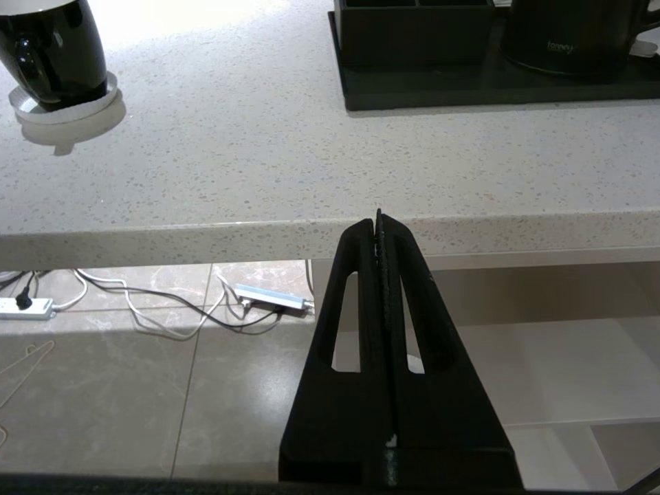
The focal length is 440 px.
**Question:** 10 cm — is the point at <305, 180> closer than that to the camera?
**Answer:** No

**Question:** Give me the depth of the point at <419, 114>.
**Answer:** 41.1 cm

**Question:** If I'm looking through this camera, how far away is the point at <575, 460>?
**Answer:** 92.9 cm

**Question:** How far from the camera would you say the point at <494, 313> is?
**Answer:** 69.6 cm

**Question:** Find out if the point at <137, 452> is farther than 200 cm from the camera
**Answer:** No

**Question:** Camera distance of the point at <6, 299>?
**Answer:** 141.6 cm

